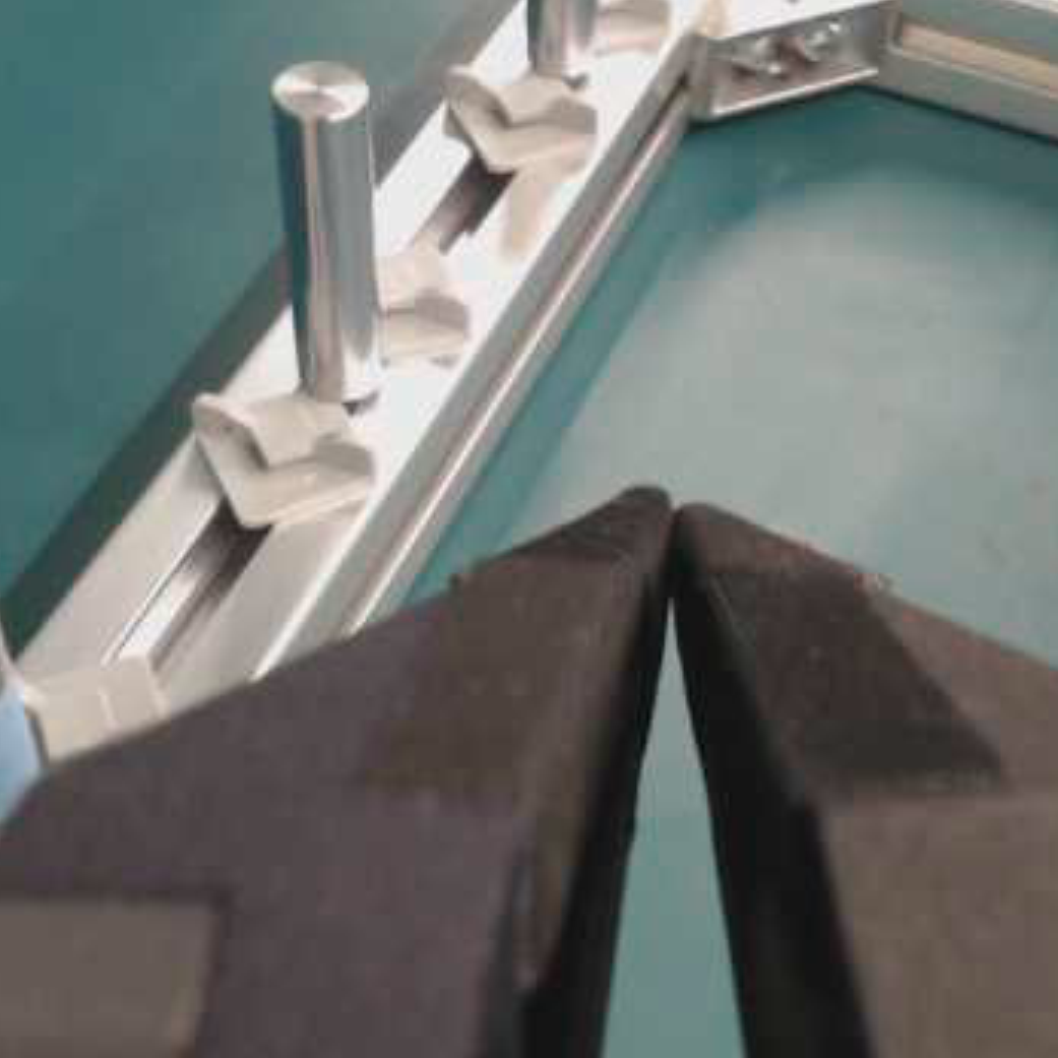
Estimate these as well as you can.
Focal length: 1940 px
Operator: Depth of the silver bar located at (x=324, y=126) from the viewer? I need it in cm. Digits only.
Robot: 24.1
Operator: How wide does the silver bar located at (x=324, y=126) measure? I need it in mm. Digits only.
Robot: 12
